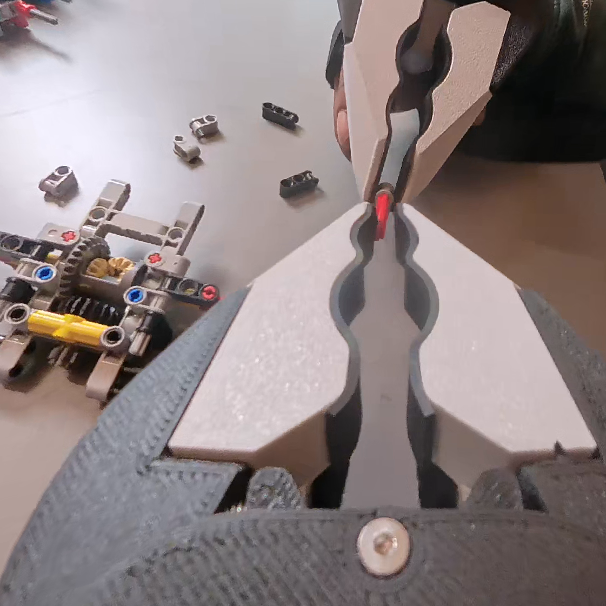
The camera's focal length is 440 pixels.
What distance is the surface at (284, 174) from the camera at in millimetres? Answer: 253 mm
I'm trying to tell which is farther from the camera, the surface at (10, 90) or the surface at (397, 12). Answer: the surface at (10, 90)
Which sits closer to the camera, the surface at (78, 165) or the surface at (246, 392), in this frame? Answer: the surface at (246, 392)
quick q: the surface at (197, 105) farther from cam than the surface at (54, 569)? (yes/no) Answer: yes
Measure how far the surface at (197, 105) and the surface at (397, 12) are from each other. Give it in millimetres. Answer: 154 mm
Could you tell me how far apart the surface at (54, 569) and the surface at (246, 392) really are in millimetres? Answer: 30 mm
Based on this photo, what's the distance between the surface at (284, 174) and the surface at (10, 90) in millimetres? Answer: 155 mm
